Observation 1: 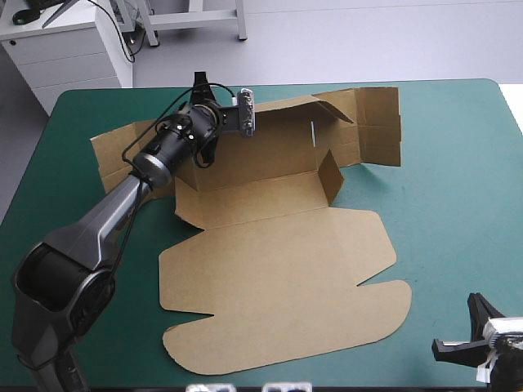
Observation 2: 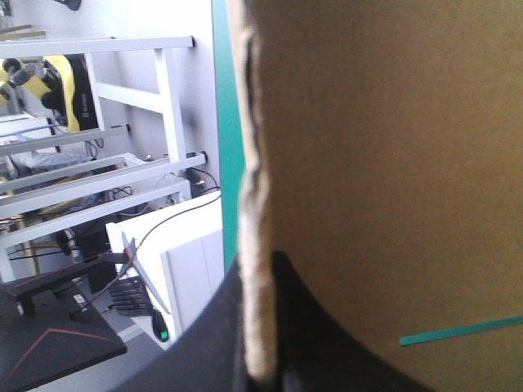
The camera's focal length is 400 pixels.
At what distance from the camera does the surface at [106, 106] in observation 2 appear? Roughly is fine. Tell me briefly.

Estimated at 2.9 m.

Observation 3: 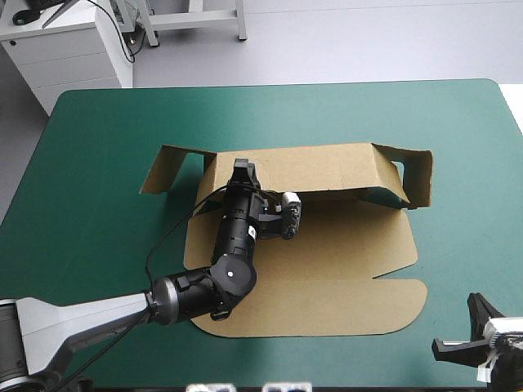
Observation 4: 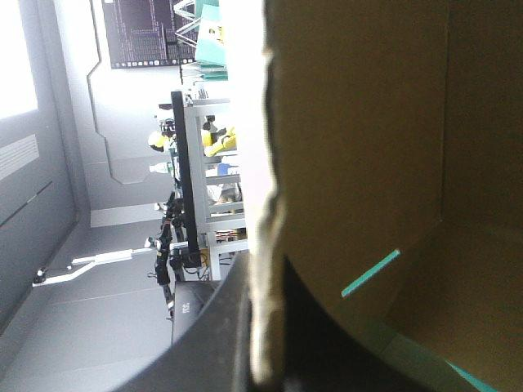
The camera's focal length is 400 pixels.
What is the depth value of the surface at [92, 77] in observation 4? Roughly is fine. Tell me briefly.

I'd say 5.1 m.

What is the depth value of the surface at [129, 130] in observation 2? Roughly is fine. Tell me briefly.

About 2.7 m from the camera.

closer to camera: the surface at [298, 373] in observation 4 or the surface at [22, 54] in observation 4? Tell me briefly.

The surface at [298, 373] in observation 4 is the nearer one.

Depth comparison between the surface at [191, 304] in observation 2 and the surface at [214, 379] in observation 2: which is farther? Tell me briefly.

The surface at [191, 304] in observation 2 is further away.

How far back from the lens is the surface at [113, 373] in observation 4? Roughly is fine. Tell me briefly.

Estimated at 3.2 m.

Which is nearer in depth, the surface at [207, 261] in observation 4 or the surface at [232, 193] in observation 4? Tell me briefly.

The nearer one is the surface at [207, 261] in observation 4.

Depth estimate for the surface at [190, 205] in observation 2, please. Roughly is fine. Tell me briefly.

Approximately 1.7 m.

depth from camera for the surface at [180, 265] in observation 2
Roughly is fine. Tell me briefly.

Close to 1.3 m.

